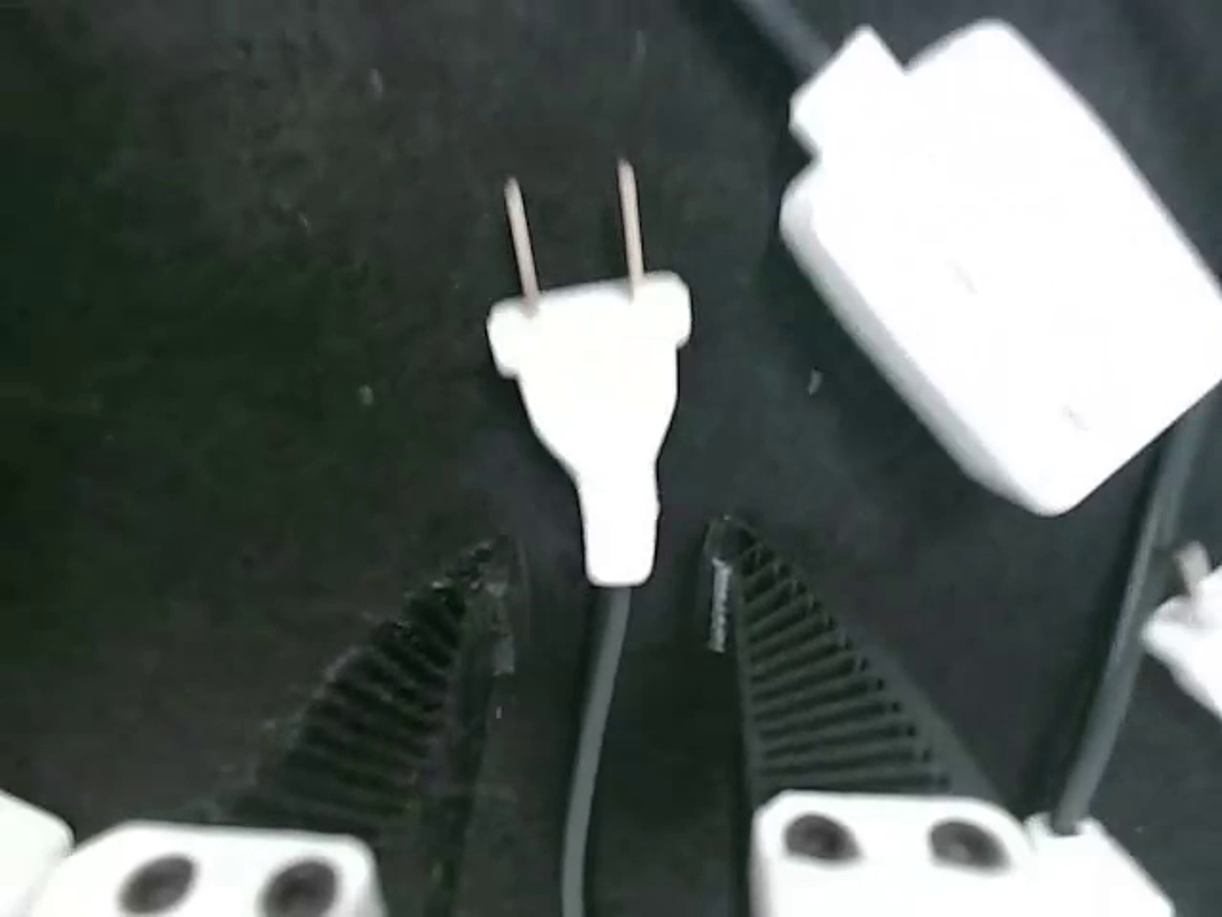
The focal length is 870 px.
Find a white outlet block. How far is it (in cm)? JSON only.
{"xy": [1003, 258], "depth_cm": 9.4}
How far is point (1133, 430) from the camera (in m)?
0.099
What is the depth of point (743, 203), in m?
0.108
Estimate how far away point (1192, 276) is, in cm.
9.5
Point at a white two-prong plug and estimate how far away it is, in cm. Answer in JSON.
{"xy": [592, 383], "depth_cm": 11.0}
